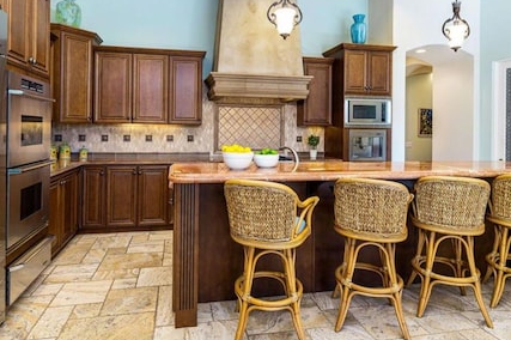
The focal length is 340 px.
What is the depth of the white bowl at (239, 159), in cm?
243.0
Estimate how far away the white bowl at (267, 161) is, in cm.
253.5
